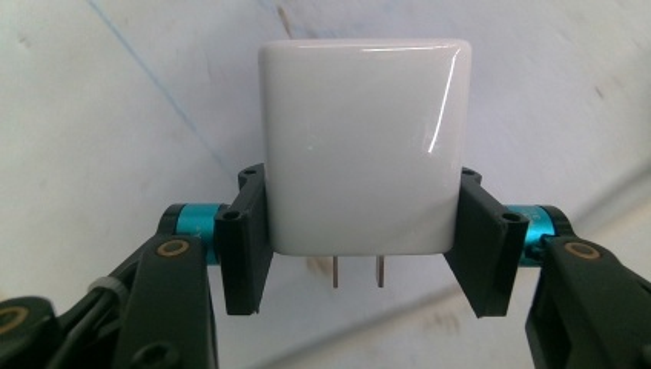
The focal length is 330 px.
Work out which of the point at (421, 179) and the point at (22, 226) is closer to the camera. The point at (421, 179), by the look of it.
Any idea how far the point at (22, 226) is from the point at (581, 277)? That's roughly 8.6 in.
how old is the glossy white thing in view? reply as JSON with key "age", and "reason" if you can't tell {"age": null, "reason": "can't tell age from a photo"}
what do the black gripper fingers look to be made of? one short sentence They look like black plastic.
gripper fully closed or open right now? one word Open
